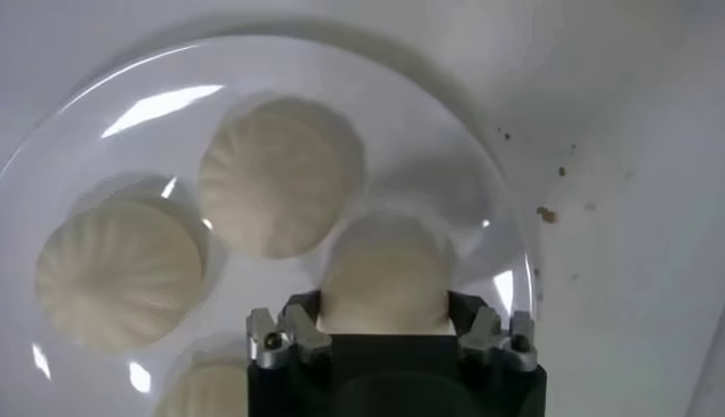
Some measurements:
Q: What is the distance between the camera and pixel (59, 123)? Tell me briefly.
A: The depth is 19.7 cm.
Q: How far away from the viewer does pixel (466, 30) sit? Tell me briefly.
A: Approximately 23.3 cm.
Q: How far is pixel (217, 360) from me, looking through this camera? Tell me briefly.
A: It's about 23.5 cm away.
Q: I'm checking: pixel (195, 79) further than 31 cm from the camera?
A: No.
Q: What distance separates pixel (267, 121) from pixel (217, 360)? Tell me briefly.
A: I get 15.0 cm.
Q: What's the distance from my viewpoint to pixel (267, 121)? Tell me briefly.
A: Roughly 20.9 cm from the viewpoint.
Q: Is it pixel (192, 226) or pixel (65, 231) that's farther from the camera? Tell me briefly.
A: The farther one is pixel (192, 226).
